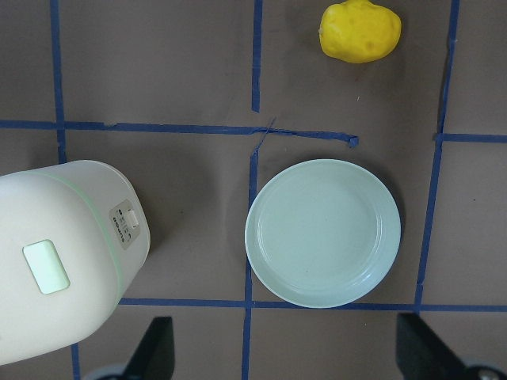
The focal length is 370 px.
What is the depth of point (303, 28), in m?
0.444
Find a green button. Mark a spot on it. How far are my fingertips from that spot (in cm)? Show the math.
Where the fingertips would meet: pixel (283, 325), depth ≈ 16.0 cm
Green button: pixel (41, 255), depth ≈ 30.1 cm
Forward = object depth - fingertip depth = 30.1 - 16.0 = 14.1 cm
Right of the fingertips ≈ -19.0 cm
Down from the fingertips ≈ -0.4 cm
Distance = √(forward² + right² + down²) = √(14.1² + (-19.0)² + (-0.4)²) = 23.7 cm
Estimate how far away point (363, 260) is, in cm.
49.3
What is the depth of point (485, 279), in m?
0.513
